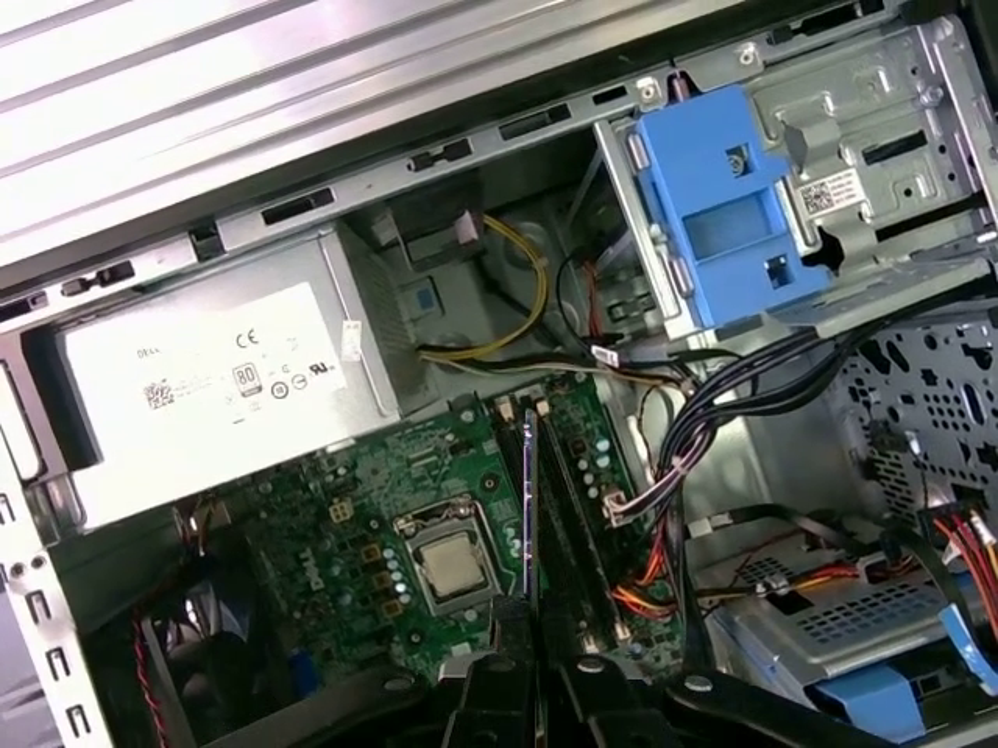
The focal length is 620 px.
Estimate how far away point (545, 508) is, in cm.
37.0
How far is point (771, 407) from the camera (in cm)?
27.7
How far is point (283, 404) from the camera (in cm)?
23.6
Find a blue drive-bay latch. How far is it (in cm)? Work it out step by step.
Location: (708, 179)
Endpoints: (686, 101), (764, 308)
Size in the image = √((764 − 686)² + (308 − 101)²) = 221 px
True size ≈ 8.0 cm
Depth = focal length × true size / size in the image = 620 × 8.0 / 221 = 22.4 cm
